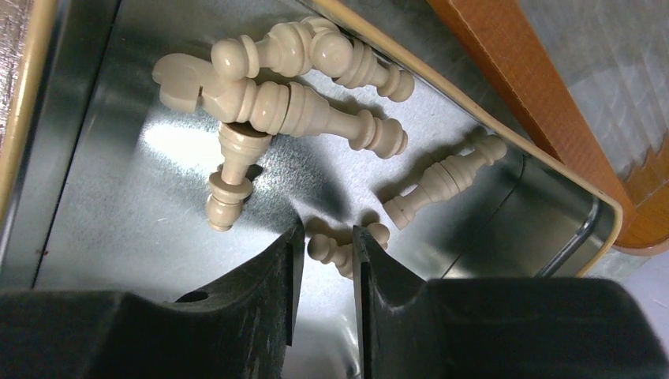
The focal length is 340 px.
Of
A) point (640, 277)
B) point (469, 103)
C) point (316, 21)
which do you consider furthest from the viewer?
point (640, 277)

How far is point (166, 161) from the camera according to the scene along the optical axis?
0.121 m

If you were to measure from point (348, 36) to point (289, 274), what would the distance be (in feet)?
0.260

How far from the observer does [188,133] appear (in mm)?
119

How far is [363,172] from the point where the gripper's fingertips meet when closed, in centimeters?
3.0

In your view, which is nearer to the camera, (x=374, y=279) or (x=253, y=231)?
(x=374, y=279)

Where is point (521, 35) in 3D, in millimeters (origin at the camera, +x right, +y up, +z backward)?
(61, 52, -115)

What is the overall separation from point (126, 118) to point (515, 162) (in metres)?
0.169

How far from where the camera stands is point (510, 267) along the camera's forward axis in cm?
16.6

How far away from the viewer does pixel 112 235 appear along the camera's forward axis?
129mm

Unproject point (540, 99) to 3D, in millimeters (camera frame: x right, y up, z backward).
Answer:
(76, 34, -129)

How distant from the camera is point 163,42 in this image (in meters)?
0.103

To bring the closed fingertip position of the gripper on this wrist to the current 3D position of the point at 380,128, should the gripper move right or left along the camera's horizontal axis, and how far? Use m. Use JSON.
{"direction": "right", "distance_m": 0.020}

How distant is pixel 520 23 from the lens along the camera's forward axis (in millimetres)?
113

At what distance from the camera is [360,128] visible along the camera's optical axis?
0.401 ft

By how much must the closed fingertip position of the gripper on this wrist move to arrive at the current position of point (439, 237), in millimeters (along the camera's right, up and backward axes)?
(59, -8, -33)

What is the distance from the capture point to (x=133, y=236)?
0.433ft

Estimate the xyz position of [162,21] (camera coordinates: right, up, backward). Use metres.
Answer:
(-0.052, 0.049, -0.100)

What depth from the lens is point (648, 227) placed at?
18.8 cm

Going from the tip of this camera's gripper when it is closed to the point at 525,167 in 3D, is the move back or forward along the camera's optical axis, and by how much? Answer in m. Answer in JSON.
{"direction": "forward", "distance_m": 0.025}

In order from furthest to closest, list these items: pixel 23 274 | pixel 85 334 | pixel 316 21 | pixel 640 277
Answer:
pixel 640 277 → pixel 23 274 → pixel 316 21 → pixel 85 334

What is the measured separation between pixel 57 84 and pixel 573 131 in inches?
7.29

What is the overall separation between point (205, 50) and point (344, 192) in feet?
0.254

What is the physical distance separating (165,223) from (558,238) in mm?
167

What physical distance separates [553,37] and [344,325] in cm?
17.7

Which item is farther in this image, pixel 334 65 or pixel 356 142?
pixel 356 142

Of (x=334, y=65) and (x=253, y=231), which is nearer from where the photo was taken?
(x=334, y=65)
